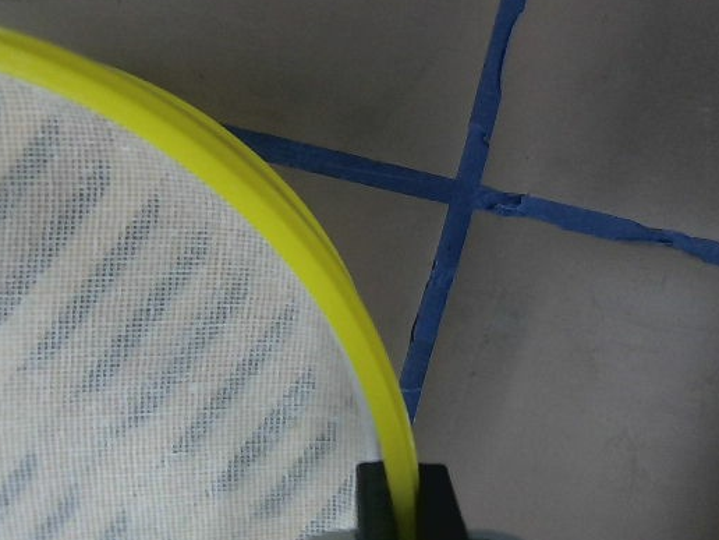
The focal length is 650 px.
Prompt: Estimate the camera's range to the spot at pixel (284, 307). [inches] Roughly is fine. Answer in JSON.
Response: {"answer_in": 6}

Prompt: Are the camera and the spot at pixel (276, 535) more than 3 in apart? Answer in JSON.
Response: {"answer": true}

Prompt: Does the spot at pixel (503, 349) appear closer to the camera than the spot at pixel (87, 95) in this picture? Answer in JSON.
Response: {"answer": false}

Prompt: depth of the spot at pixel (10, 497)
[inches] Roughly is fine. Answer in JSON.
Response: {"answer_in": 7}

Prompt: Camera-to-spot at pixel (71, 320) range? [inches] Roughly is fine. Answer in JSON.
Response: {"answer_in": 6}

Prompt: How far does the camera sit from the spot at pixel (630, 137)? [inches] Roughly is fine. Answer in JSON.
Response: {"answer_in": 10}

